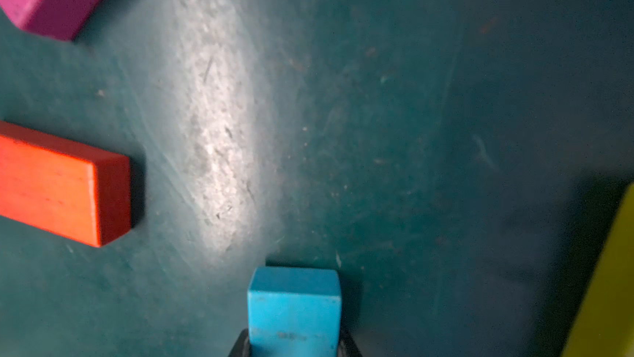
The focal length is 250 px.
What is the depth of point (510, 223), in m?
0.07
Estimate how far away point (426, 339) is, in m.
0.09
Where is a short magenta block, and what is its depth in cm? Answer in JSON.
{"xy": [52, 18], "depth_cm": 7.2}
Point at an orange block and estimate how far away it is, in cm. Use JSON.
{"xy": [43, 179], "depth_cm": 8.5}
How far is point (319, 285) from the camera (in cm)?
7.9
